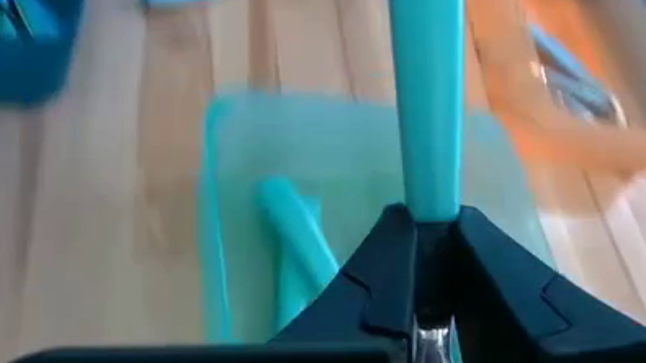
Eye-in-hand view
Would you say pixel 543,165 or the teal-handled utensil at 421,49 is farther from the camera?
Pixel 543,165
Would you say pixel 48,311 or pixel 103,112 is farther from the camera?
Pixel 103,112
Would you say pixel 66,159 or pixel 450,326 is farther from the camera?
Pixel 66,159
Tell me the distance from the viewpoint to pixel 632,143.
0.397 meters
